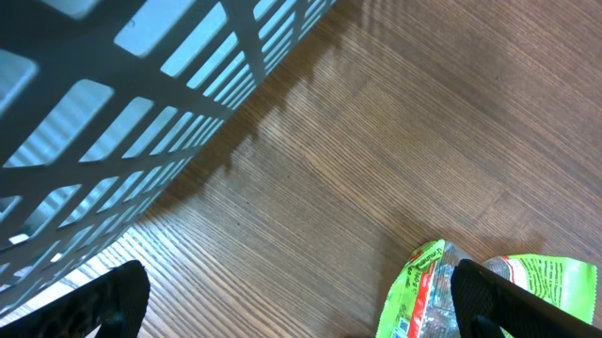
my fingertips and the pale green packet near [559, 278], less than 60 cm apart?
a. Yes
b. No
a

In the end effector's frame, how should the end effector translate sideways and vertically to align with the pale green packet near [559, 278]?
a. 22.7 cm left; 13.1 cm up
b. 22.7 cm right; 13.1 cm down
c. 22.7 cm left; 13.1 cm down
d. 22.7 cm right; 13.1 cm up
b

